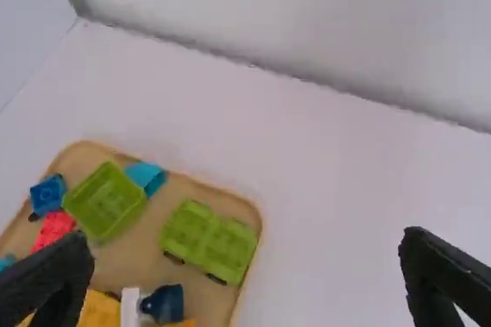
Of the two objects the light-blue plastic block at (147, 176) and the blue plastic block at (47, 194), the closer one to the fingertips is the light-blue plastic block.
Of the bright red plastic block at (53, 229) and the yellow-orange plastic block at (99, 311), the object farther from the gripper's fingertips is the bright red plastic block.
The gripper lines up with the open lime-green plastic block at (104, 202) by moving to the left.
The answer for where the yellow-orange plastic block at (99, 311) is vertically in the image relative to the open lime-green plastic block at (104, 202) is down.
